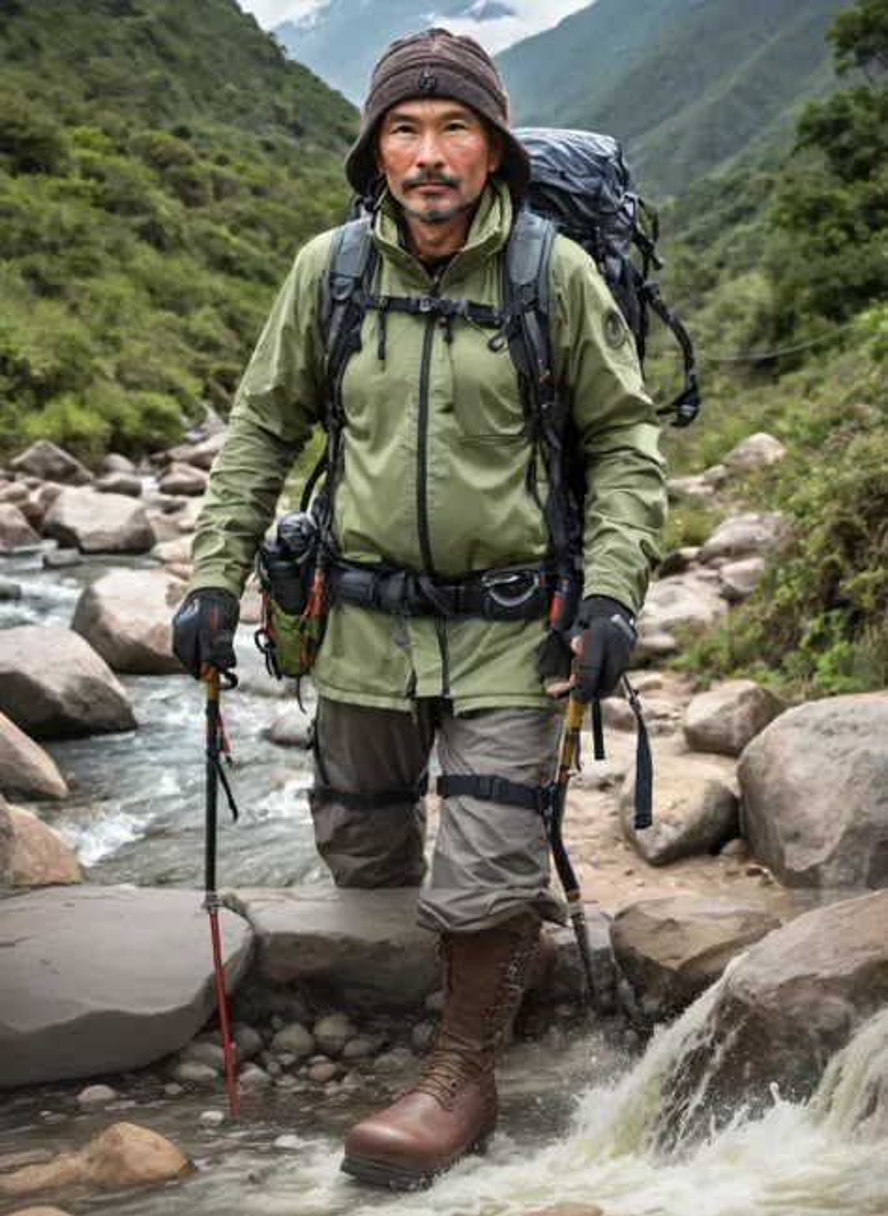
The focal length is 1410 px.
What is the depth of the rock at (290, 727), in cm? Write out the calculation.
Edge pixels: (263, 732), (310, 732)
Actual size ≈ 25.6 cm
Size in the image = 310 - 263 = 47 px
Depth = focal length * actual size / size in the image = 1410 * 25.6 / 47 = 768.0 cm
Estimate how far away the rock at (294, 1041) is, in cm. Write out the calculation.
Edge pixels: (270, 1043), (315, 1043)
Actual size ≈ 11.9 cm
Size in the image = 315 - 270 = 45 px
Depth = focal length * actual size / size in the image = 1410 * 11.9 / 45 = 372.9 cm
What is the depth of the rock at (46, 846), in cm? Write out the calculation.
Edge pixels: (19, 807), (19, 889)
Actual size ≈ 28.0 cm
Size in the image = 889 - 807 = 82 px
Depth = focal length * actual size / size in the image = 1410 * 28.0 / 82 = 481.5 cm
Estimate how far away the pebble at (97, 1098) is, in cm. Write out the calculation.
Edge pixels: (76, 1101), (115, 1090)
Actual size ≈ 9.8 cm
Size in the image = sqrt((115 - 76)^2 + (1101 - 1090)^2) = 41 px
Depth = focal length * actual size / size in the image = 1410 * 9.8 / 41 = 337.0 cm
